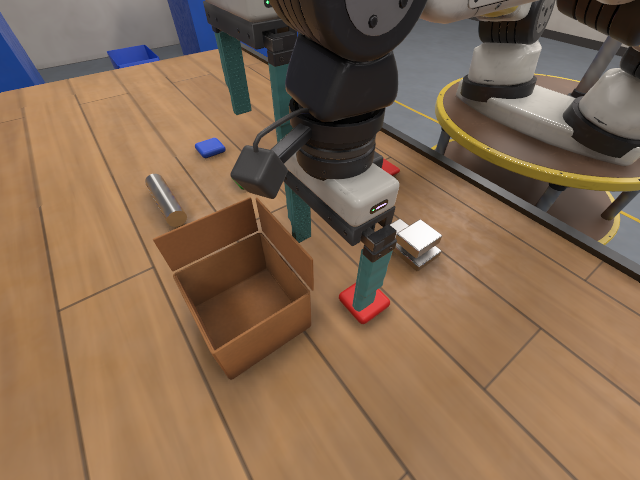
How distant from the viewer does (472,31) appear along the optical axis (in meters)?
4.446

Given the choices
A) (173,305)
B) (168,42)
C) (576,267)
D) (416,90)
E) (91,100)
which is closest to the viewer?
(173,305)

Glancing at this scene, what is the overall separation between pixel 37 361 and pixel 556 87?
4.368 ft

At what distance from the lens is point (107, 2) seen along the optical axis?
3386 mm

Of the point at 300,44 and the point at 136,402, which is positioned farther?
the point at 136,402

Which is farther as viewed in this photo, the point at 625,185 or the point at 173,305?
the point at 625,185

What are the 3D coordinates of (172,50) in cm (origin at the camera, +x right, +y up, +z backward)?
(-187.3, 240.6, -382.9)

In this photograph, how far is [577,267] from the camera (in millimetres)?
511

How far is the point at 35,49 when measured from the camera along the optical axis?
3277mm

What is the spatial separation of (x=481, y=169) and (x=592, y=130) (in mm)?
395

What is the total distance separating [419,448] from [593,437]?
0.204 metres

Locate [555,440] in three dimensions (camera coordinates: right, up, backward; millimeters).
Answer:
(270, -230, -346)

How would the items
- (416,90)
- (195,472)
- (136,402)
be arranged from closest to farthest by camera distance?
(195,472)
(136,402)
(416,90)

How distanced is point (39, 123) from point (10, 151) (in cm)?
14.2

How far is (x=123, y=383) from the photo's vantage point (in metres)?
0.385

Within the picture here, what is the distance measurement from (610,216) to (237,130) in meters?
1.048

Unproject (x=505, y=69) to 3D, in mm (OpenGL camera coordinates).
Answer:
(435, 400, -708)

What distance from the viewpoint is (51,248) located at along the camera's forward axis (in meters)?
0.535

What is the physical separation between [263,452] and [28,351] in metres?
0.354

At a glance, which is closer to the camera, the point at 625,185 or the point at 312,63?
the point at 312,63

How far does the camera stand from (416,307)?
0.459 meters

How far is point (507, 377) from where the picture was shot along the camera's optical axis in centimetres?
39.2

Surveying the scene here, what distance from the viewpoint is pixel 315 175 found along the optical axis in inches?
9.14
